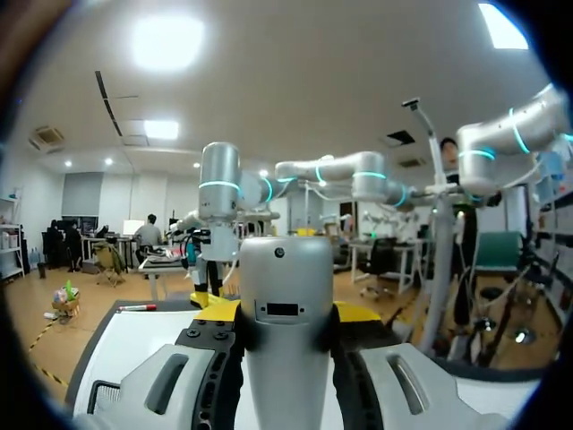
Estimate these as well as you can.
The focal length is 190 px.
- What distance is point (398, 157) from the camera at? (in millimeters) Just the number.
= 3521
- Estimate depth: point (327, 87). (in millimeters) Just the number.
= 1778
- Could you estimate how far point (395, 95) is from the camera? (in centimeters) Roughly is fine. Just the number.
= 167
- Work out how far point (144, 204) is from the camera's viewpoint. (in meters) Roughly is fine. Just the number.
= 3.63
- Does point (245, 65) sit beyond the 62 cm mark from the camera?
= yes
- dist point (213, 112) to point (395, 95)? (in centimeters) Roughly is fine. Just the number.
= 244
